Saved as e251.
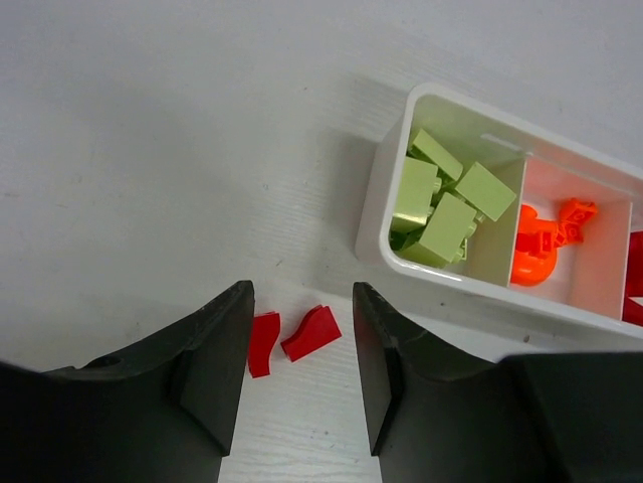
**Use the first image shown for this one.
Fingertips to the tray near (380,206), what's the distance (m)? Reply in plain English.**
From the end effector fingertips to the tray near (380,206) it is 0.065 m.

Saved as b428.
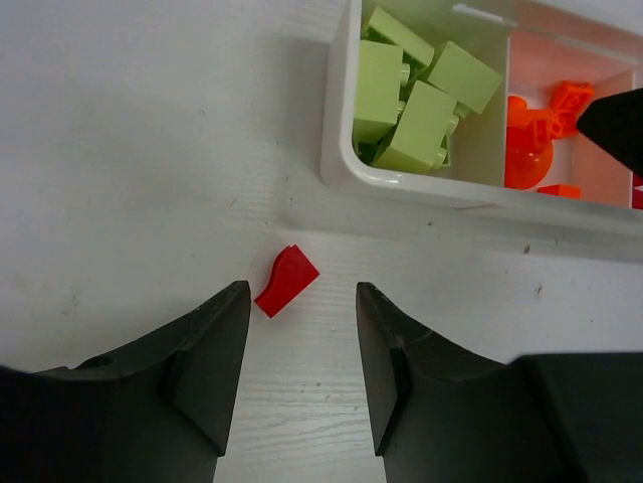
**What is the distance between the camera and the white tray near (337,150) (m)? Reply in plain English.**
The white tray near (337,150) has a depth from the camera of 0.149 m.

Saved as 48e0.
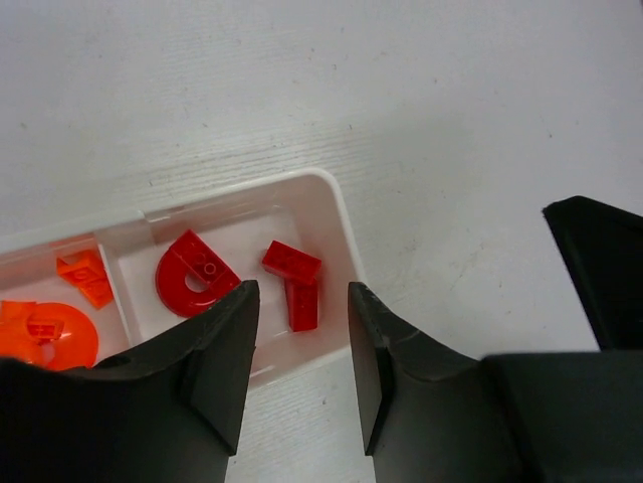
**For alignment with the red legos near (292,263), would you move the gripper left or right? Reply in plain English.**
To grasp the red legos near (292,263), the jaws have to slide left.

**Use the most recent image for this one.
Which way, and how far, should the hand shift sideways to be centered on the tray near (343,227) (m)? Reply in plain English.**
The side-to-side move that centers the gripper on the tray near (343,227) is 0.016 m right.

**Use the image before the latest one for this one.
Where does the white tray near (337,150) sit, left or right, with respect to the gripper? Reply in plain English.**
With respect to the fingers, the white tray near (337,150) is located on the right.

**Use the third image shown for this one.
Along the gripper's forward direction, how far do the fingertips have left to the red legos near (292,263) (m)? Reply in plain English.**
For the fingertips to be even with the red legos near (292,263), the arm must advance 0.058 m.

